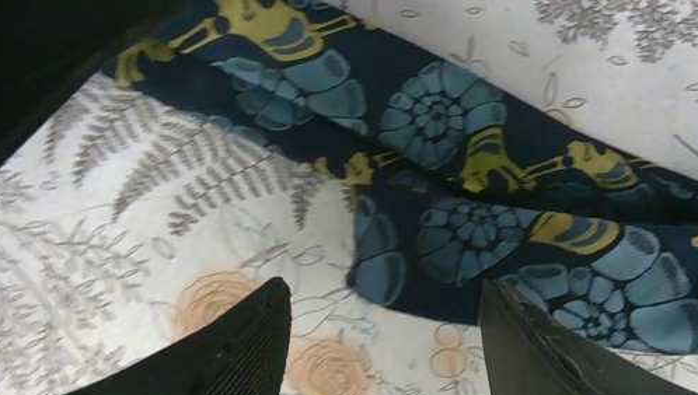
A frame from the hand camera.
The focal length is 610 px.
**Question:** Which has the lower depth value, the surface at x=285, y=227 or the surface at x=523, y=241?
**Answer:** the surface at x=523, y=241

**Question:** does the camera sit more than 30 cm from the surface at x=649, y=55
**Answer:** no

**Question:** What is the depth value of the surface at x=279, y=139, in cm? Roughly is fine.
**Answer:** around 21 cm

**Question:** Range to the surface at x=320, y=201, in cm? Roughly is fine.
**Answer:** around 21 cm

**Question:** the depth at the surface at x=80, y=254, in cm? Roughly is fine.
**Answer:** around 22 cm

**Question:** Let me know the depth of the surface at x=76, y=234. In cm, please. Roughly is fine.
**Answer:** around 22 cm

